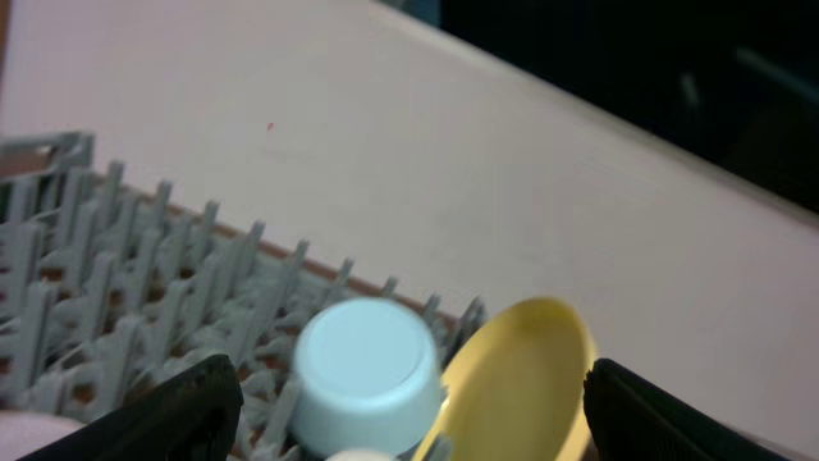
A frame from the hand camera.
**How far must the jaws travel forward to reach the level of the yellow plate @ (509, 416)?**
14.5 cm

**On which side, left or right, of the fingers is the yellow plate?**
right

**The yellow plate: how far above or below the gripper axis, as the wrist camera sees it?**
down by 18.7 cm

